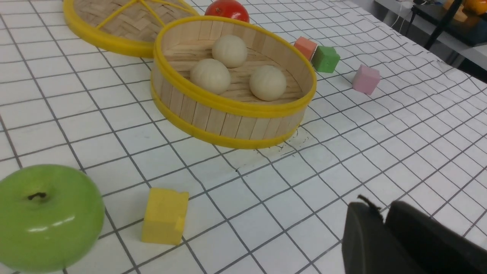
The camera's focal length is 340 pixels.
If this photo were rotated a quarter turn anticlockwise, which part would the green block located at (x=325, y=59) end up in, top or bottom?
=> top
Would a gripper entering from the left border of the photo reach the green apple sooner than one entering from the right border?
=> yes
If this photo were rotated 180 degrees, would the green block located at (x=325, y=59) end up left of centre?
=> yes
Is the green apple the wrong answer to 'which is more to the left in this image, the green apple or the pink cube located at (x=367, y=76)?'
=> no
With x increasing rightward in the image, would sorting the list [the yellow cube located at (x=163, y=227), the pink cube located at (x=367, y=76)] by ascending x leave it unchanged?
=> yes
If you stood opposite the camera facing the lens, which side is the yellow cube located at (x=163, y=227) on, right or left?
=> right
